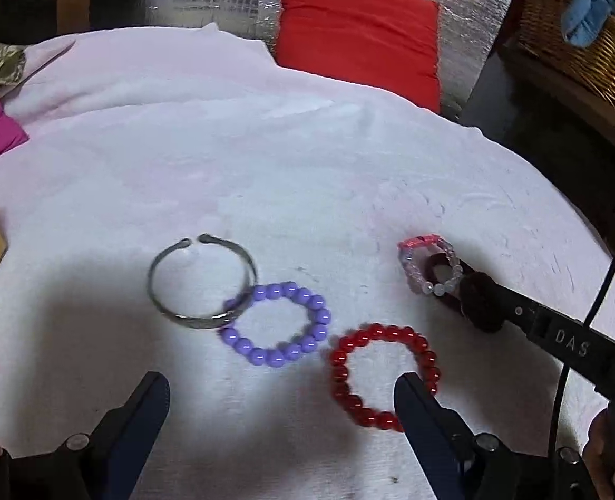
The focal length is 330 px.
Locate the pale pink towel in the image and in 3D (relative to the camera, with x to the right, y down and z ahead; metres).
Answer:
[280,180], at (-0.021, -0.056, 0.255)

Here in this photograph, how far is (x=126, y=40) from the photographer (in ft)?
1.206

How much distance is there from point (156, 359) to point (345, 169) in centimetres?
22.5

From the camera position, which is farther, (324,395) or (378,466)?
(324,395)

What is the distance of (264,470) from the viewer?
0.367ft

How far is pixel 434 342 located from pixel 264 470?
12.0 centimetres

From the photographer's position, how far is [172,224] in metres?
0.198

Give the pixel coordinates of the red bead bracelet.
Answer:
[377,376]

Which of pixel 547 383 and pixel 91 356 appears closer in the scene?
pixel 91 356

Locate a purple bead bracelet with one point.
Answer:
[280,323]

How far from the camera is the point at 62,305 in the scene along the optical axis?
0.138 m

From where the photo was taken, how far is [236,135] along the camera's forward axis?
0.999 ft

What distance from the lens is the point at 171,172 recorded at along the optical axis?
23.7 cm

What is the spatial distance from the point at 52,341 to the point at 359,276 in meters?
0.182

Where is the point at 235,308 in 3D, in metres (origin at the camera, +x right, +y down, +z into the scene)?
(-0.038, 0.031, 0.166)

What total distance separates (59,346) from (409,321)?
0.643 feet

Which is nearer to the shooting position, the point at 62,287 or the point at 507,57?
the point at 62,287

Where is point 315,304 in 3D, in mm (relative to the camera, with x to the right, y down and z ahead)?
(5, 30, 179)

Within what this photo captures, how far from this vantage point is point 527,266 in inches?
10.39

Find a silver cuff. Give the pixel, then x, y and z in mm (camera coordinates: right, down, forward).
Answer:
[201, 280], at (-60, 17, 174)

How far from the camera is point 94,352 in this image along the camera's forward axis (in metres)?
0.127
